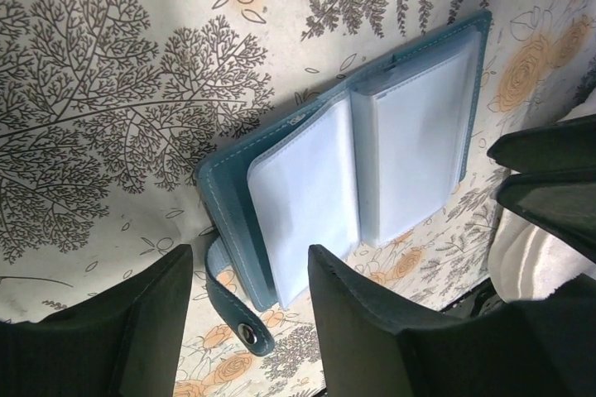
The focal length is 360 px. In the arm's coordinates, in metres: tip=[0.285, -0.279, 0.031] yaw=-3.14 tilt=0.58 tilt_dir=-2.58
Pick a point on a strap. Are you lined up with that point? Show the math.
Strap: pixel (253, 334)
Spot straight below the gripper: (243, 237)
Offset right in the picture ≈ -0.013 m (measured parallel to the ground, though from here the point appears right of the landing spot)
Offset up in the picture ≈ -0.019 m
Picture right, in the arm's axes = (cos(yaw), sin(yaw)) = (cos(-3.14), sin(-3.14)) = (-1.000, -0.002)
Picture up, in the arm's axes = (-sin(yaw), cos(yaw)) = (0.002, -1.000)
Move = offset right * picture right + offset up * picture up = -0.013 * (-1.000, -0.002) + (-0.019) * (0.002, -1.000) = (0.013, 0.019) m
Goal = tip + move = (0.285, -0.279) + (0.013, 0.019) = (0.298, -0.260) m
Length of the move = sqrt(0.013^2 + 0.019^2) = 0.023 m
Lined up (within 0.02 m)? 0.023 >= 0.02, so no
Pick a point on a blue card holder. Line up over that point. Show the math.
Blue card holder: pixel (229, 167)
Spot straight below the gripper: (243, 237)
Offset right in the picture ≈ -0.004 m
Offset up in the picture ≈ 0.034 m
Picture right, in the arm's axes = (cos(yaw), sin(yaw)) = (cos(-3.14), sin(-3.14)) = (-1.000, -0.002)
Picture up, in the arm's axes = (-sin(yaw), cos(yaw)) = (0.002, -1.000)
Move = offset right * picture right + offset up * picture up = -0.004 * (-1.000, -0.002) + 0.034 * (0.002, -1.000) = (0.004, -0.034) m
Goal = tip + move = (0.285, -0.279) + (0.004, -0.034) = (0.289, -0.313) m
Length of the move = sqrt(0.004^2 + (-0.034)^2) = 0.034 m
Already lined up (within 0.02 m)? 0.034 >= 0.02, so no
